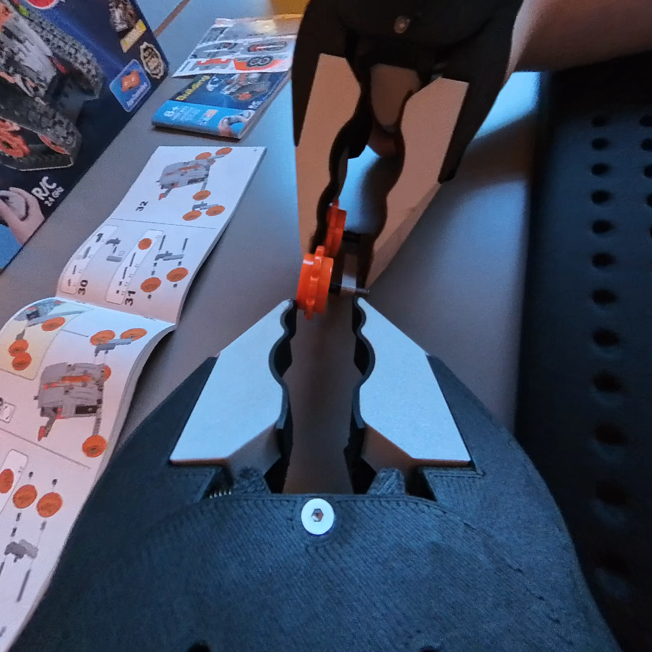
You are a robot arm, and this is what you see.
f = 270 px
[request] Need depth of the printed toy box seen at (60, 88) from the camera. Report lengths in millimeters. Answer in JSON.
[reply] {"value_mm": 257}
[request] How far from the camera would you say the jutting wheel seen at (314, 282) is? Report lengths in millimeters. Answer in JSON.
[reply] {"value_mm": 134}
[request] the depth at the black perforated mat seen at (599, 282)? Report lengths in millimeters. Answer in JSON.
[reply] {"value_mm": 132}
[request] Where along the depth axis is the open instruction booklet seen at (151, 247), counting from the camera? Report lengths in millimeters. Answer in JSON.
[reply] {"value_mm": 221}
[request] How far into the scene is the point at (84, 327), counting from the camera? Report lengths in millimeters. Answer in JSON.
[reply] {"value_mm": 188}
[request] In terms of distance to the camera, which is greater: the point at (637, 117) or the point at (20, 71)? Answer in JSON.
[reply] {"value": "point at (20, 71)"}
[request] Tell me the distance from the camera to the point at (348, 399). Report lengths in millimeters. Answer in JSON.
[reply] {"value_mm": 153}
